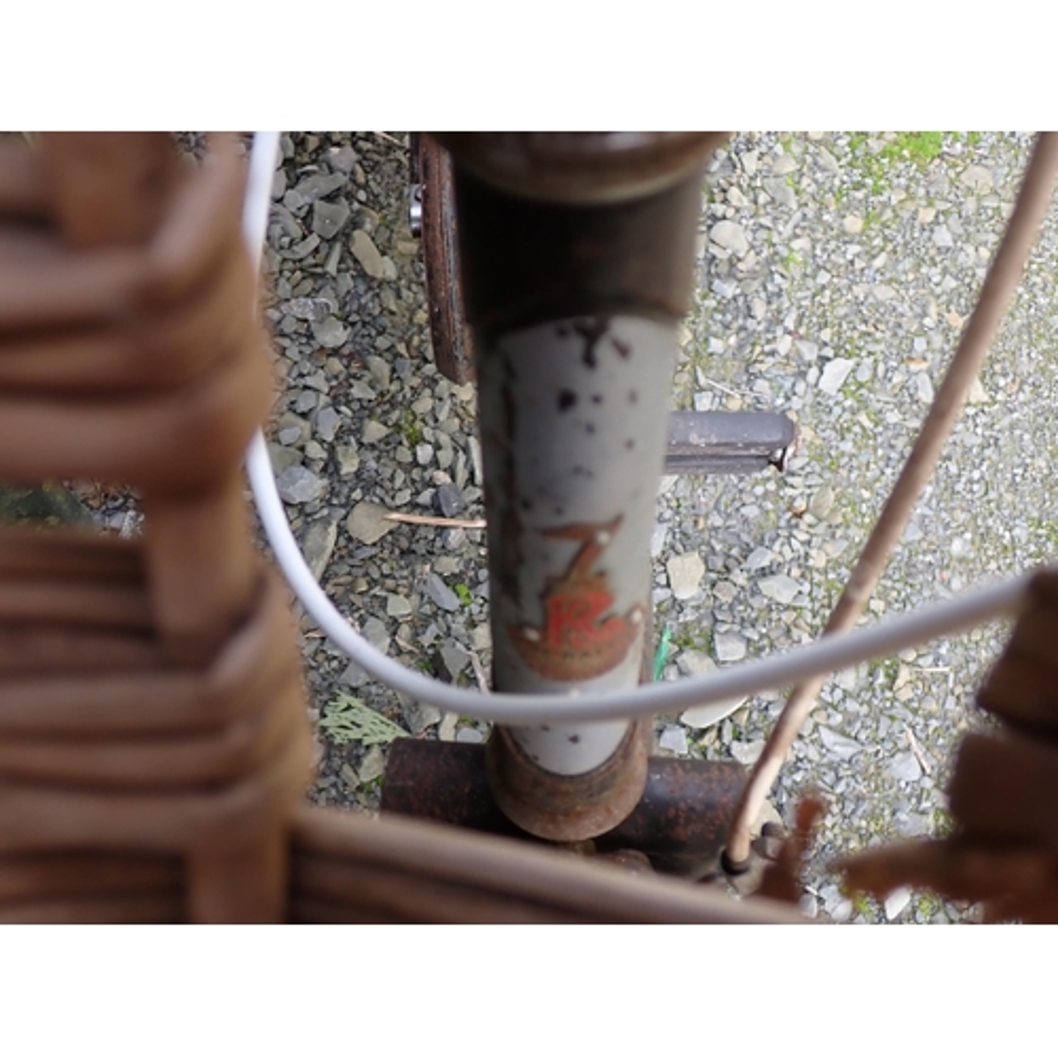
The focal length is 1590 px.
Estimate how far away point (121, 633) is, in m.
0.298
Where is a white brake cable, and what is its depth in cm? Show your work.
Pixel: (580, 705)
Edges: (250, 470), (999, 616)
Apparent size = √((999 - 250)² + (616 - 470)²) = 763 px
Actual size ≈ 17.3 cm
Depth = focal length × actual size / apparent size = 1590 × 17.3 / 763 = 36.1 cm
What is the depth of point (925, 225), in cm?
113.1
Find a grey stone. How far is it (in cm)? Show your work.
Pixel: (709, 714)
Edges: (680, 720), (745, 701)
Apparent size = √((745 - 680)² + (720 - 701)²) = 68 px
Actual size ≈ 4.0 cm
Depth = focal length × actual size / apparent size = 1590 × 4.0 / 68 = 93.5 cm
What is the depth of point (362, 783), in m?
0.908
